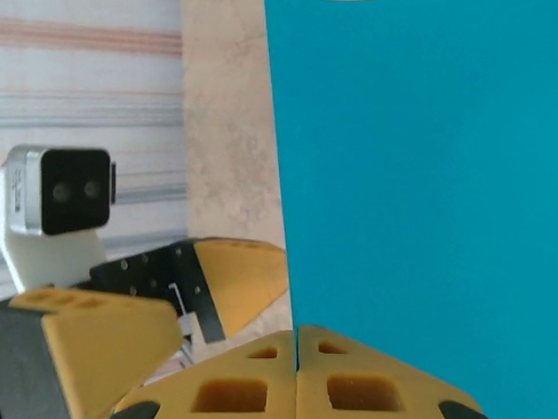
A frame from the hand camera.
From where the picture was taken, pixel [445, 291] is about 216 mm away.
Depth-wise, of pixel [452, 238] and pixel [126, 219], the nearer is pixel [452, 238].
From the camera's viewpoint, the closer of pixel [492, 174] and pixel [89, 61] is pixel [492, 174].
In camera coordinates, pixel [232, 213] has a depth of 528 mm.
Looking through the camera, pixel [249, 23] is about 438 mm away.
